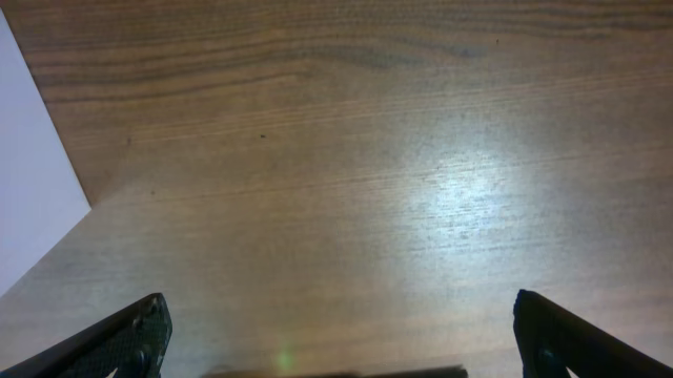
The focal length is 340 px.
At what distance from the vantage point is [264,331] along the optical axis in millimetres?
313

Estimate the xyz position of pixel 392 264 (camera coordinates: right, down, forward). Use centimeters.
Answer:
(4.8, 6.2, 27.6)

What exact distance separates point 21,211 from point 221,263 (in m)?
0.127

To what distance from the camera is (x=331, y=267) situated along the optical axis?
27.5cm

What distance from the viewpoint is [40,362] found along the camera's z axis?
0.199 feet

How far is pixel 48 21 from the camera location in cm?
17.9

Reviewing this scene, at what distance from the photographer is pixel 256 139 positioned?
21.7cm

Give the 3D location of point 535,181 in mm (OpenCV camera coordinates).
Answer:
(144, -5, 241)

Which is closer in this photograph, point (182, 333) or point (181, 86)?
point (181, 86)

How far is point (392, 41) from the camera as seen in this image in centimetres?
19.1

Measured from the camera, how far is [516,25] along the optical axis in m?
0.189

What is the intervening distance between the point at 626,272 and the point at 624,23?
213mm

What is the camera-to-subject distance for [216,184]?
0.765ft

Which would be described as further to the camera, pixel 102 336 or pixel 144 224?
pixel 144 224

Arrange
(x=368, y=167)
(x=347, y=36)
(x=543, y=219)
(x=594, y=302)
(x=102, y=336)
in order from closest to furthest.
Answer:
(x=102, y=336) < (x=347, y=36) < (x=368, y=167) < (x=543, y=219) < (x=594, y=302)

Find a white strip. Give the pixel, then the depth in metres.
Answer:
(31,180), 0.189 metres

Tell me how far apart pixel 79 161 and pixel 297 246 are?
15.7cm

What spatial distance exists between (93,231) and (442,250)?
26.5 centimetres
